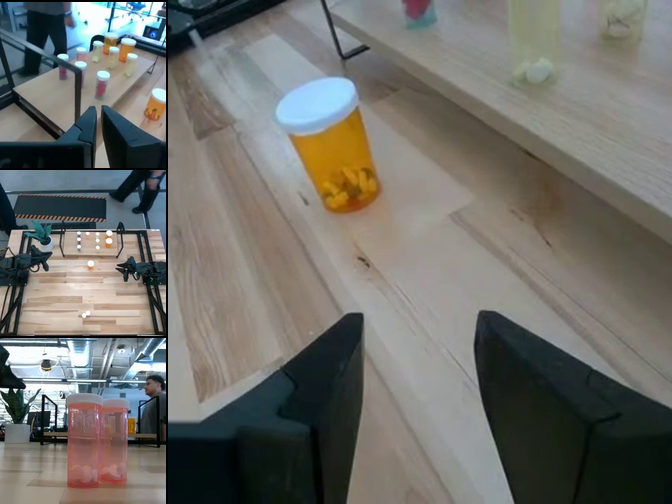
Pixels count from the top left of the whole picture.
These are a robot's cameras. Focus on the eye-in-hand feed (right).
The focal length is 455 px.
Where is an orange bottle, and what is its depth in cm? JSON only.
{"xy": [328, 144], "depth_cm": 24.5}
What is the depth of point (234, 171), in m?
0.349
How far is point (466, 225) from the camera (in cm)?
24.7
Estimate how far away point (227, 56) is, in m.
0.545
